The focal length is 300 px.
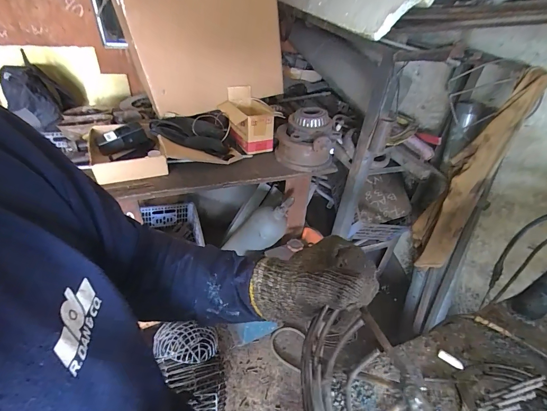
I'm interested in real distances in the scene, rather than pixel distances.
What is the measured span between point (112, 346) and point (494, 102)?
132.6 cm

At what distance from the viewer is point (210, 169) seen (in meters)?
1.06

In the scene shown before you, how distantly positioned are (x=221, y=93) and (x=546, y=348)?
1473 millimetres

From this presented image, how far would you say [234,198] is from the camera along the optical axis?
185.3 cm

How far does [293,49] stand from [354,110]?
2.136 ft

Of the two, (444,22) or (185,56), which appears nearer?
(444,22)

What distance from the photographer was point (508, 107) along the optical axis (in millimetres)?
809

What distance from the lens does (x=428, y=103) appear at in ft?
4.23

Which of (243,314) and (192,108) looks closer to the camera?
(243,314)

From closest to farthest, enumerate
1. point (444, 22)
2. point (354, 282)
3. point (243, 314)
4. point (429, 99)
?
1. point (354, 282)
2. point (243, 314)
3. point (444, 22)
4. point (429, 99)

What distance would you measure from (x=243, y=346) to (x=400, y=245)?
0.92 meters

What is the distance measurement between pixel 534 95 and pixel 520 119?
63 millimetres

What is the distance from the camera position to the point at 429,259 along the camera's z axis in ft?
3.75

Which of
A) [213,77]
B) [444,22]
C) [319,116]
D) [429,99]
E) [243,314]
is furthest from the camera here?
[213,77]

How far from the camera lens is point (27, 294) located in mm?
168

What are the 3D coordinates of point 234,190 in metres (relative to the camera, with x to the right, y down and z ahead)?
(-0.236, -0.087, 1.829)

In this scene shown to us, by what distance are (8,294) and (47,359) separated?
0.04 meters

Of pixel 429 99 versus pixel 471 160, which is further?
pixel 429 99

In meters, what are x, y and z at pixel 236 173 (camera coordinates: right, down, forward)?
(-0.127, -0.110, 1.041)

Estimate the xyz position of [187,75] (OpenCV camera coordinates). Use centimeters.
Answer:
(-39.2, -59.1, 139.8)

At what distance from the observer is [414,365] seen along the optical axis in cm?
45.2

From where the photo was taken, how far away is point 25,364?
6.12 inches

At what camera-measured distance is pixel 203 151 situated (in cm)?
110.4
